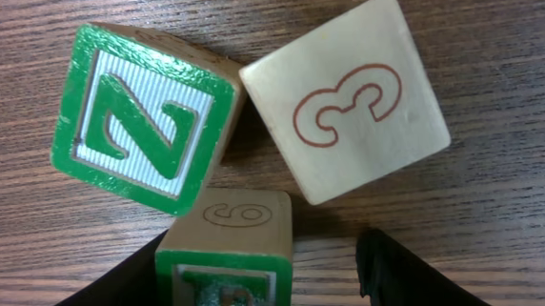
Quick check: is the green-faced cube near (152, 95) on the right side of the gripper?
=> No
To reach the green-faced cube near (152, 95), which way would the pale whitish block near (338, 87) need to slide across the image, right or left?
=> Left
